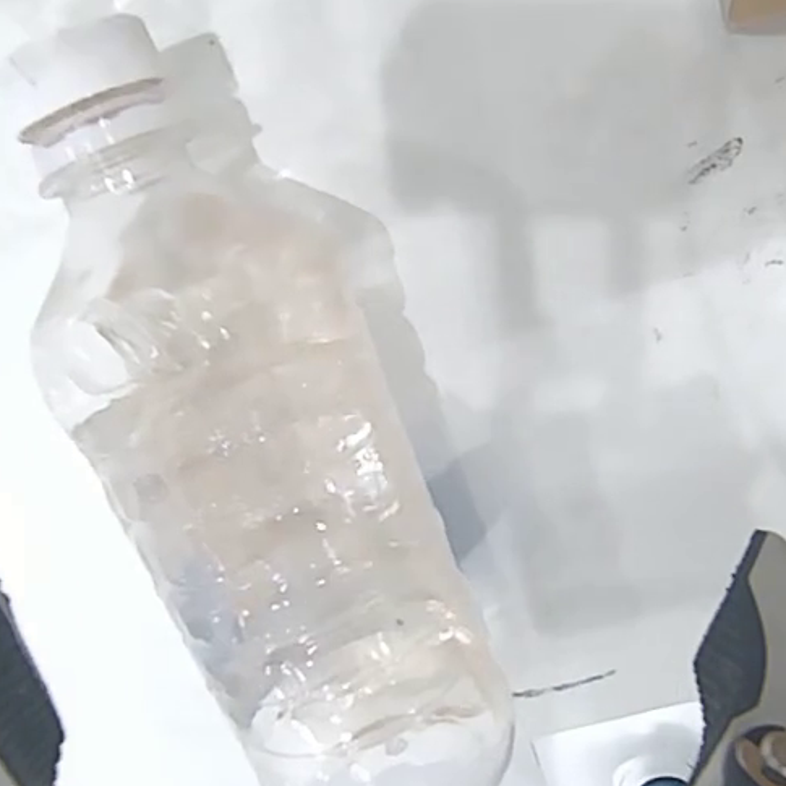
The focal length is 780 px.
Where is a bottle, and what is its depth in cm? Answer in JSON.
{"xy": [203, 352], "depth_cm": 14.3}
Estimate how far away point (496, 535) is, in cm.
21.2
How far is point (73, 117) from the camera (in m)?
0.132
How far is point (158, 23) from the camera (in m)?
0.163
